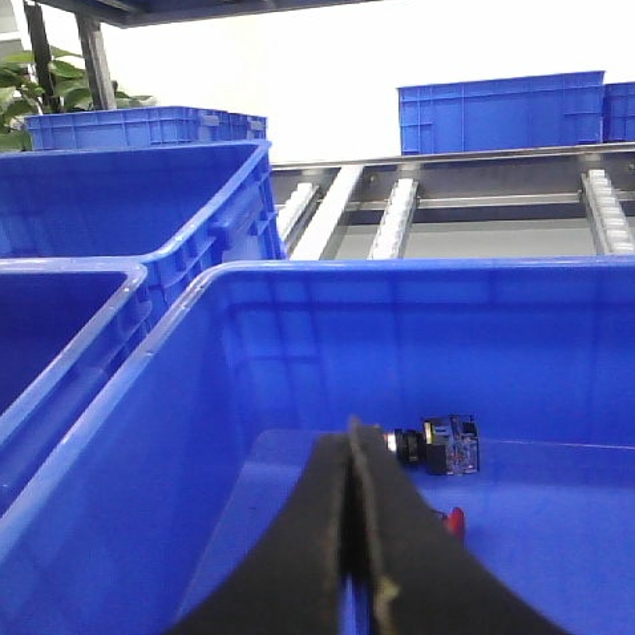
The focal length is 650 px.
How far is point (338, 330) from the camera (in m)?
0.498
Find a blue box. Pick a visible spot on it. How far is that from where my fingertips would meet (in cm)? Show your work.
Where the fingertips would meet: pixel (354, 480), depth ≈ 11.7 cm
Blue box: pixel (549, 109), depth ≈ 139.2 cm
Ahead = object depth − fingertip depth = 139.2 − 11.7 = 127.5 cm
Right of the fingertips ≈ 44.5 cm
Down from the fingertips ≈ -43.7 cm
Total distance = √(ahead² + right² + down²) = √(127.5² + 44.5² + (-43.7)²) = 141.9 cm
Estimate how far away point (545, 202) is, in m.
1.075
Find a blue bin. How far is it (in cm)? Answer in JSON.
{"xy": [609, 375], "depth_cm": 47.2}
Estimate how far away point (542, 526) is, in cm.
45.3
